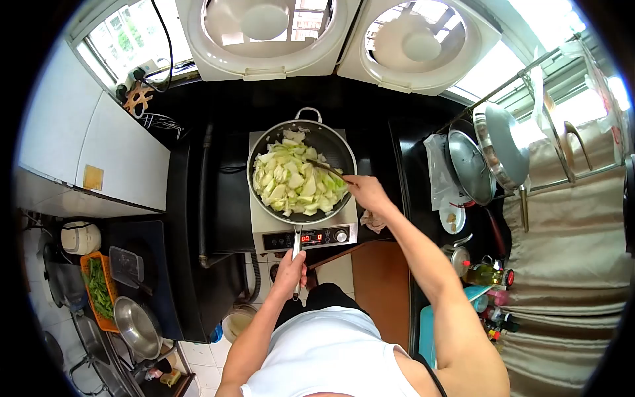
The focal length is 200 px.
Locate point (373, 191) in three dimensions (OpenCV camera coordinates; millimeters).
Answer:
(106, -34, 473)

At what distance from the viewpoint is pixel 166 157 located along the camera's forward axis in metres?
0.516

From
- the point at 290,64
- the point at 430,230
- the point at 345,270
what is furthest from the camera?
the point at 345,270

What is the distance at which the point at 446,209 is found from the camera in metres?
0.718

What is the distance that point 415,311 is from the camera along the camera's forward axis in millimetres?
654

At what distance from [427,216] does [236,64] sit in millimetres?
960

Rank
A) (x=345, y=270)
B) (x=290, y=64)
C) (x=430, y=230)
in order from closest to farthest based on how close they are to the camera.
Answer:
(x=290, y=64)
(x=430, y=230)
(x=345, y=270)

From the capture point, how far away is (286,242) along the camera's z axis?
2.118 ft

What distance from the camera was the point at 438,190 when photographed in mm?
713

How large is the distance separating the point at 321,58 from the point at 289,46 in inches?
3.77

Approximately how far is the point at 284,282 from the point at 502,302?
0.888 meters

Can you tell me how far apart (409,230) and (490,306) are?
0.701 metres

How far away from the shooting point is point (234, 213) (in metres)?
1.031

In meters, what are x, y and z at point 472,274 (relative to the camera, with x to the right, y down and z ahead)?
(0.620, 0.298, 0.678)

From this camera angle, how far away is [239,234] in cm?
105.7

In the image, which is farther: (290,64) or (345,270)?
(345,270)

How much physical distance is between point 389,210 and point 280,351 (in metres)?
0.373

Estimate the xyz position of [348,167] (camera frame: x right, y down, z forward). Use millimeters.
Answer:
(64, -126, 665)

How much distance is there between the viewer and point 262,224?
619 millimetres

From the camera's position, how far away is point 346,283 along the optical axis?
1.401 metres

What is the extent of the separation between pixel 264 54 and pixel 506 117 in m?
0.723

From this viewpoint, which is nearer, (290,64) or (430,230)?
(290,64)
